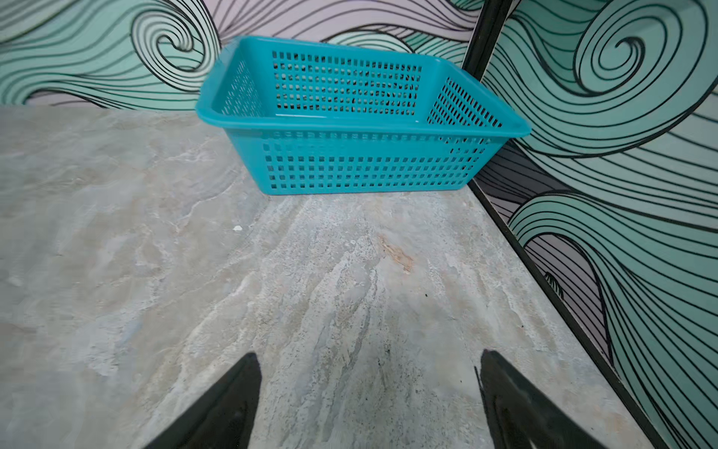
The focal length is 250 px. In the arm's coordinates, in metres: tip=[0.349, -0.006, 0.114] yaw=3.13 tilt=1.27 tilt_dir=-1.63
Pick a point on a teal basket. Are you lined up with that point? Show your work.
Teal basket: at (364, 170)
Going straight down, the gripper lands at: (338, 425)
Offset right in the image ≈ 0.011 m
Offset up in the image ≈ 0.220 m
Image right, in the arm's axes = (cos(yaw), sin(yaw)) = (cos(3.13), sin(3.13)) = (-1.000, 0.012)
Image up, in the arm's axes = (-sin(yaw), cos(yaw)) = (-0.012, -1.000)
Move = offset right × image right + offset up × image up = 0.011 × (-1.000, 0.012) + 0.220 × (-0.012, -1.000) = (-0.014, -0.220) m
Target = tip + move = (0.349, -0.006) + (-0.014, -0.220) = (0.335, -0.226) m
Length of the move = √((-0.014)² + (-0.220)²) = 0.220 m
Lined up (within 0.02 m)? 0.220 ≥ 0.02, so no
